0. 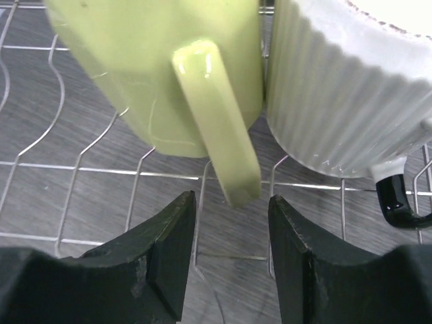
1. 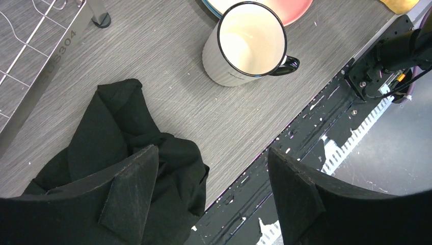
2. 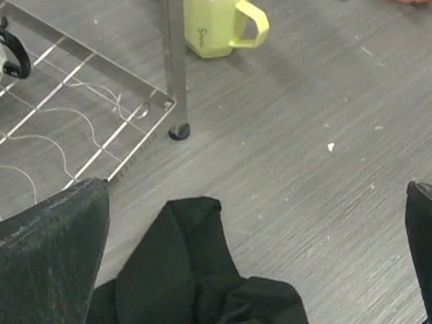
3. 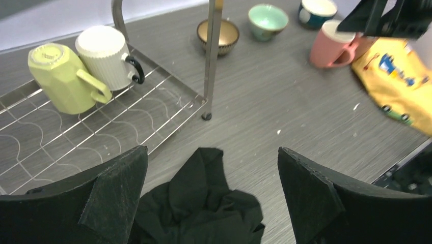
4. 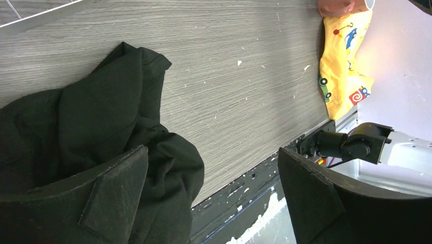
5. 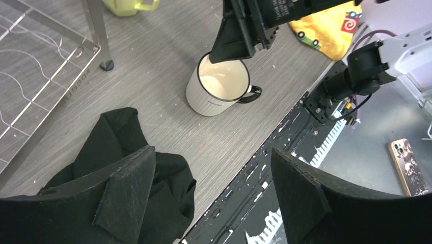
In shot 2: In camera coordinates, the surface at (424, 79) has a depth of 59.6 cm.
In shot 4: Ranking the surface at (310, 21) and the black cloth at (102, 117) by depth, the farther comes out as the surface at (310, 21).
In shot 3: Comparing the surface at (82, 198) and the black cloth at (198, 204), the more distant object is the black cloth at (198, 204).
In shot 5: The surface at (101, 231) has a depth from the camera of 7.8 cm.
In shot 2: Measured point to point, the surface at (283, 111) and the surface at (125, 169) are 18.5 cm apart.
